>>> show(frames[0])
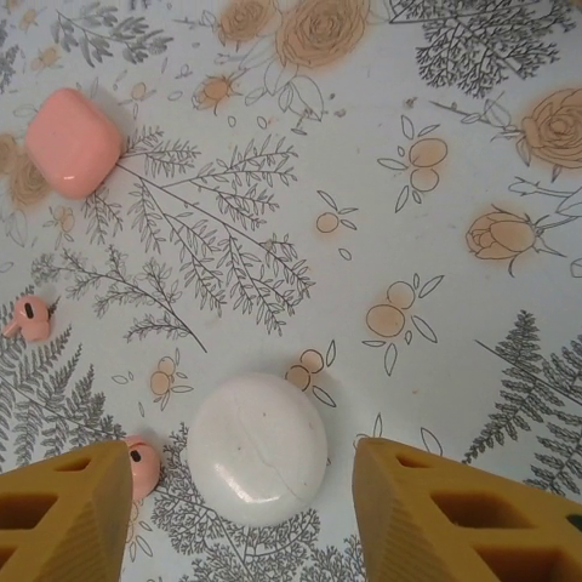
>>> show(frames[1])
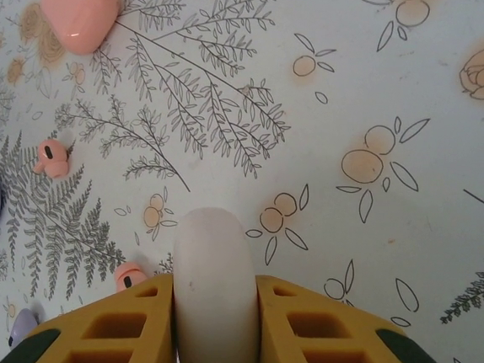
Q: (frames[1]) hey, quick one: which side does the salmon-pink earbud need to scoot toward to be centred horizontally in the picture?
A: right
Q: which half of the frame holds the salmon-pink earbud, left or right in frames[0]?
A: left
